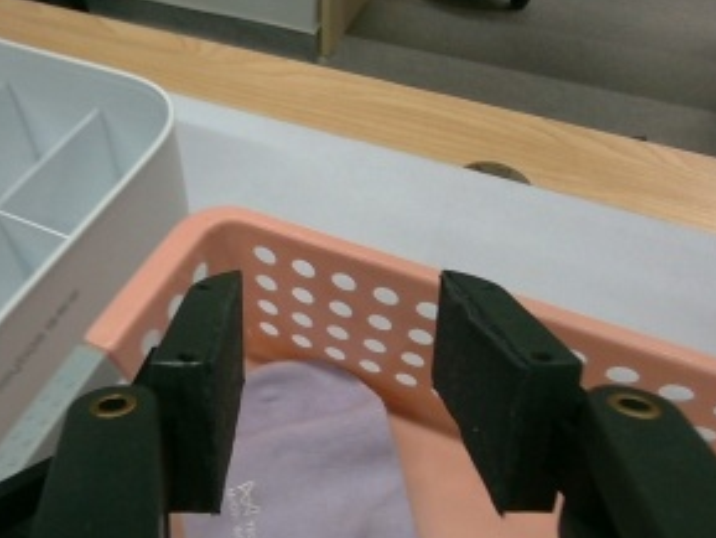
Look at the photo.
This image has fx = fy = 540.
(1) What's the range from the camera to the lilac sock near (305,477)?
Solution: It's roughly 19.4 centimetres from the lens.
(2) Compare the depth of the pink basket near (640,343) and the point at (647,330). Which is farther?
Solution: The point at (647,330) is farther.
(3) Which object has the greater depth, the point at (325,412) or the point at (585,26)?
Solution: The point at (585,26) is further.
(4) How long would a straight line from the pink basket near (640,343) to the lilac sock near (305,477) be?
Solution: About 11.7 centimetres apart.
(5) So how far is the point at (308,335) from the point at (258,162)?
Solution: The distance is about 14.4 centimetres.
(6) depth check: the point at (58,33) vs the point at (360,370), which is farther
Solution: The point at (58,33).
